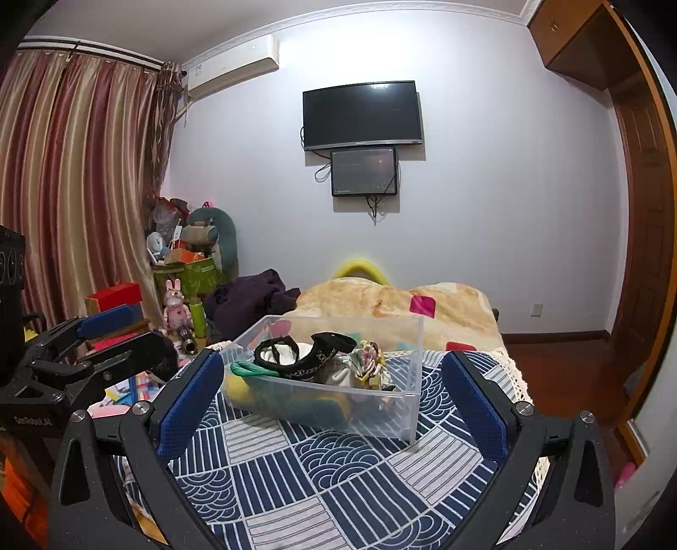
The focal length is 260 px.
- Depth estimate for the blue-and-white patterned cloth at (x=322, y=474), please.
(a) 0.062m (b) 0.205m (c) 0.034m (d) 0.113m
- (b) 0.205m
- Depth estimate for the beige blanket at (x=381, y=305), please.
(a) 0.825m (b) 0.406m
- (a) 0.825m
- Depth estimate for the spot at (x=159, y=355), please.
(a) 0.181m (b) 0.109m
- (b) 0.109m
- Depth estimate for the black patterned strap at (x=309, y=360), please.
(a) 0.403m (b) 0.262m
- (b) 0.262m
